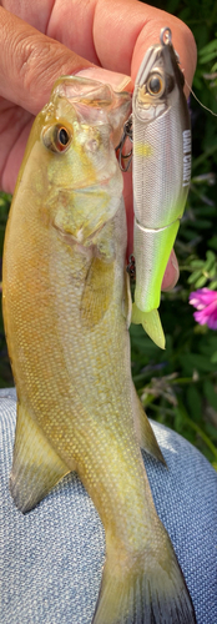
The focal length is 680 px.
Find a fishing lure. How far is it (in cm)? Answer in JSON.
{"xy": [157, 172], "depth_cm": 22.9}
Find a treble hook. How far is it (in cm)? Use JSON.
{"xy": [122, 144], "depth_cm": 25.1}
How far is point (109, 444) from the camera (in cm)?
25.2
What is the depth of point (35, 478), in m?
0.252
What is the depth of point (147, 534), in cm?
24.5
